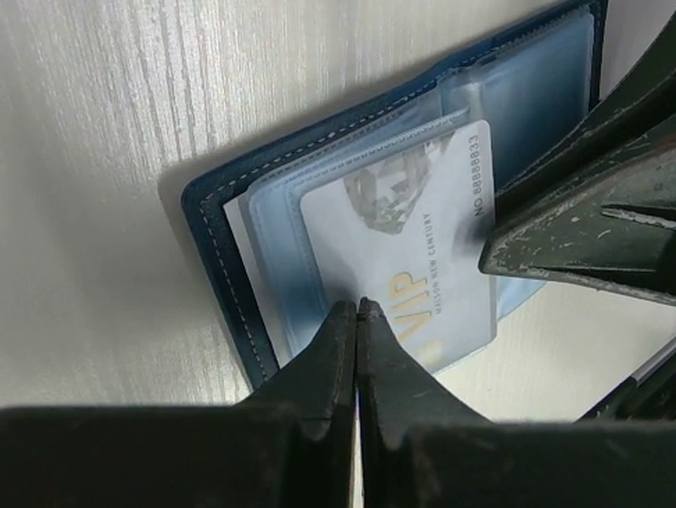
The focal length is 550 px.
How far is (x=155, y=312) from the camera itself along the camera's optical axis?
12.2 centimetres

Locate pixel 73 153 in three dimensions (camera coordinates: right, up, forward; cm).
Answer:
(-4.8, 1.8, 9.9)

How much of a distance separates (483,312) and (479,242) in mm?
28

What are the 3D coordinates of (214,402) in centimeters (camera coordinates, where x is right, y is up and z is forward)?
(-3.2, -3.9, 14.2)

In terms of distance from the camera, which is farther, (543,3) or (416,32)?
(543,3)

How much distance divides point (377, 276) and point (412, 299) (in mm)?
17

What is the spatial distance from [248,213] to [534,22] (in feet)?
0.35

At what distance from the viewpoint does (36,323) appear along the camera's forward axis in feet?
0.35

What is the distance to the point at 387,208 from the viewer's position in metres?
0.14

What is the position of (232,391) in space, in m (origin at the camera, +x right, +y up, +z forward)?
(-0.028, -0.036, 0.144)

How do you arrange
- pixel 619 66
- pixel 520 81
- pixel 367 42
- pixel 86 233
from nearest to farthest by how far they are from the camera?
1. pixel 86 233
2. pixel 367 42
3. pixel 520 81
4. pixel 619 66

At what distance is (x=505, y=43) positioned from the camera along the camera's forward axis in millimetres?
154

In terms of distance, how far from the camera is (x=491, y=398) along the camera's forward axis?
243 millimetres

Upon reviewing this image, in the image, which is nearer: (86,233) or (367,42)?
(86,233)

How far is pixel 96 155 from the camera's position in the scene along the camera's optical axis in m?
0.10

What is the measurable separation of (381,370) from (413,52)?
8.6cm

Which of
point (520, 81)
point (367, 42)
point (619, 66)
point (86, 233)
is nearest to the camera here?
point (86, 233)

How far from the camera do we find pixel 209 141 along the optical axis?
0.374 feet

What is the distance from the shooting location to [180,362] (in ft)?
0.43

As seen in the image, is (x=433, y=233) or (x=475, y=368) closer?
(x=433, y=233)

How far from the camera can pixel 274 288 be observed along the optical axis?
13.1 cm

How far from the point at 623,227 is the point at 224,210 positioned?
0.364 feet

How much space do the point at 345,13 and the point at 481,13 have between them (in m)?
0.05
